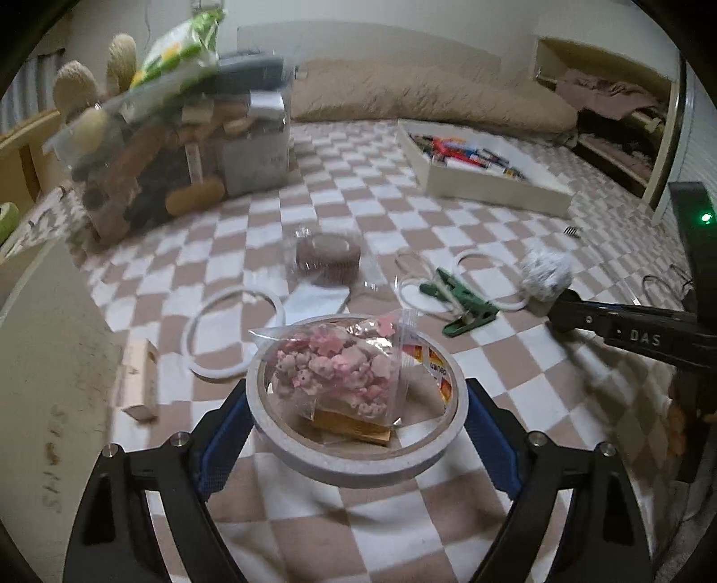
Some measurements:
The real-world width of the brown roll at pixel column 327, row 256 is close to 47 mm.
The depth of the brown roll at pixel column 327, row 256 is 201 mm.
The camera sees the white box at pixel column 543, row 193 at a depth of 324 mm.
